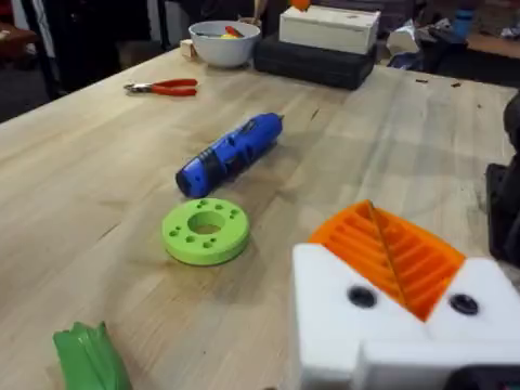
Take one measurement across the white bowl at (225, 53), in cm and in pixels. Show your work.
Physical size: about 12.6 cm
Edges: (194, 43), (255, 43)
Apparent size = 255 - 194 = 61 px
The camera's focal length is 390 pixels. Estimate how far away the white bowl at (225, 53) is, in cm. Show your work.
Distance = focal length * physical size / apparent size = 390 * 12.6 / 61 = 80.6 cm
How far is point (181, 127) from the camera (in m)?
0.63
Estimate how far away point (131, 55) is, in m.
2.52
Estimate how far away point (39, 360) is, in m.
0.30
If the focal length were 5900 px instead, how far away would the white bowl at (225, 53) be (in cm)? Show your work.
Distance = focal length * physical size / apparent size = 5900 * 12.6 / 61 = 1218.7 cm
